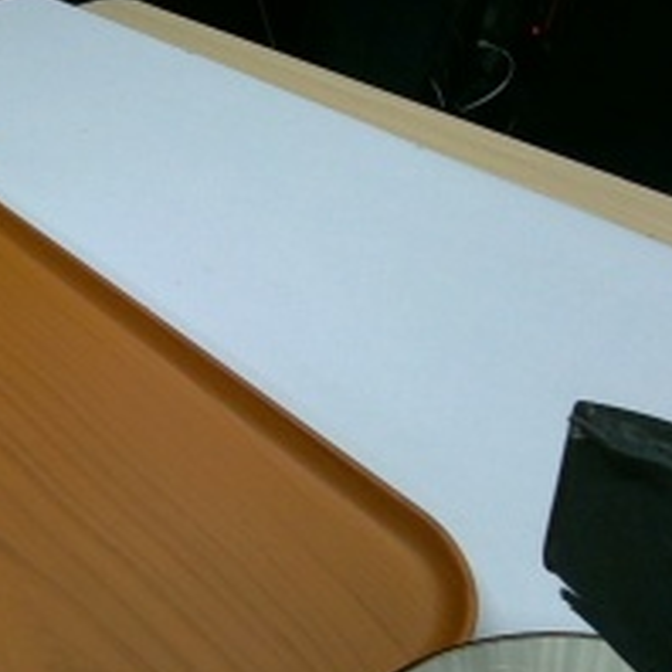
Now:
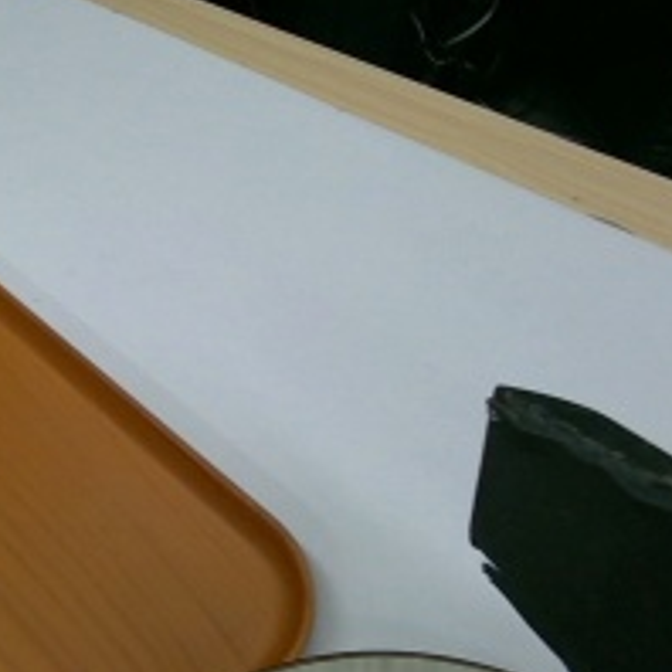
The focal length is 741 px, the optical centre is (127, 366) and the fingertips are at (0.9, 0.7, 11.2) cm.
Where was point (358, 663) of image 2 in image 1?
[541, 641]
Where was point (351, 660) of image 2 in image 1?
[533, 639]
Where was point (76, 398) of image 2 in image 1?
[201, 396]
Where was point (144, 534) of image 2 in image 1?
[288, 527]
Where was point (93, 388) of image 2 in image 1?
[219, 386]
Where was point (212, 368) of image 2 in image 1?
[330, 370]
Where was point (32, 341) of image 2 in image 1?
[151, 341]
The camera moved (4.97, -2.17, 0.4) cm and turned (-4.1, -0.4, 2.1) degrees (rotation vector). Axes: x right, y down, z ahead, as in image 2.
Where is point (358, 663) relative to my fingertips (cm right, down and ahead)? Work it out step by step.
In image 1: (541, 641)
Lens distortion: small
Corrected for the turn = (541, 641) rotated by (4.1, 0.4, -2.1) degrees = (547, 568)
Parallax in x = 547 - 358 = 189 px
Pixels from centre = 547 - 127 = 420 px
Depth = (focal length * move right - pixels from centre * move ahead) / parallax = (741 * 4.97 - 420 * 0.4) / 189 = (3682.77 - 168) / 189 = 3514.77 / 189 = 18.6 cm
Right of the camera = (x - centre x) * depth / focal length = (358 - 127) * 18.6 / 741 = 5.8 cm
Down from the camera = (y - centre y) * depth / focal length = (663 - 366) * 18.6 / 741 = 7.5 cm
Offset = (right, down, depth) - fingertips = (5.8, 7.5, 18.6) - (0.9, 0.7, 11.2) = (4.9, 6.8, 7.4) cm
Between the fingers? no
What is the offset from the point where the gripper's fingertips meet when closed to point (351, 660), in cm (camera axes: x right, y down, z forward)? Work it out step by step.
In image 1: (533, 639)
Lens distortion: small
Corrected for the turn = (533, 639) rotated by (4.1, 0.4, -2.1) degrees = (539, 566)
Parallax in x = 539 - 351 = 188 px
Pixels from centre = 539 - 127 = 412 px
Depth = (focal length * move right - pixels from centre * move ahead) / parallax = (741 * 4.97 - 412 * 0.4) / 188 = (3682.77 - 164.8) / 188 = 3517.97 / 188 = 18.7 cm
Right of the camera = (x - centre x) * depth / focal length = (351 - 127) * 18.7 / 741 = 5.7 cm
Down from the camera = (y - centre y) * depth / focal length = (660 - 366) * 18.7 / 741 = 7.4 cm
Offset = (right, down, depth) - fingertips = (5.7, 7.4, 18.7) - (0.9, 0.7, 11.2) = (4.8, 6.7, 7.5) cm
Between the fingers? no
